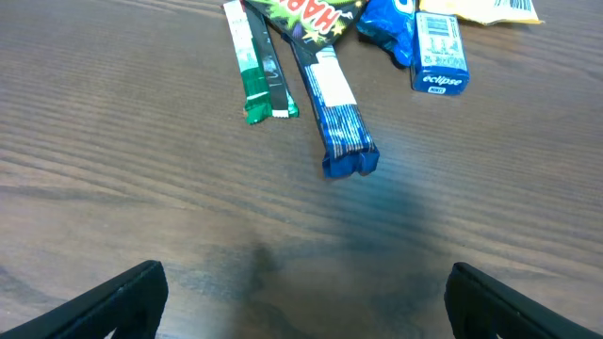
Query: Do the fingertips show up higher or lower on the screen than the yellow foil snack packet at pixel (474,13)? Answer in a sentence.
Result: In the frame, the fingertips appear lower than the yellow foil snack packet at pixel (474,13).
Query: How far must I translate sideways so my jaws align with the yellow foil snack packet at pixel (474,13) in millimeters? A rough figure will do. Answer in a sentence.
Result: The left/right gap between the gripper fingers and the yellow foil snack packet at pixel (474,13) measures 157 mm right.
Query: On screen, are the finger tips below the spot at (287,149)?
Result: Yes.
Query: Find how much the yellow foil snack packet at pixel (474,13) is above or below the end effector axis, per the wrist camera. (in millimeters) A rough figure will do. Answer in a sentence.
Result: In the eye-in-hand camera, the up/down gap between the gripper's aim and the yellow foil snack packet at pixel (474,13) is 78 mm up.
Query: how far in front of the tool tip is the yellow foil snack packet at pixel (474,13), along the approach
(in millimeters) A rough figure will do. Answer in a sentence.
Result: The along-axis distance from the fingertips to the yellow foil snack packet at pixel (474,13) works out to 242 mm.
